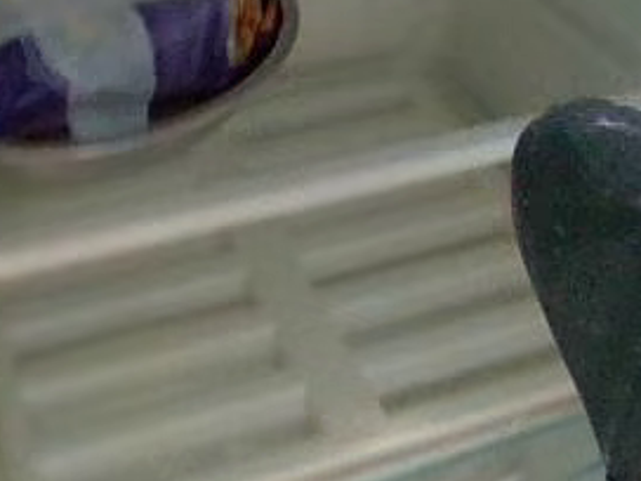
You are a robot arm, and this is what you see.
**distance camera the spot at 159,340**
I'd estimate 44.6 cm.

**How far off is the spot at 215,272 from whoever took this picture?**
Looks like 47.6 cm.

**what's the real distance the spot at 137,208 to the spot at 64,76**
It comes to 5.0 cm.

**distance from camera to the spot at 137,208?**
About 29.7 cm.

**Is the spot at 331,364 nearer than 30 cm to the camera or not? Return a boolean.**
false

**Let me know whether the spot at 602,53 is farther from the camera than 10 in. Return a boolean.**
true

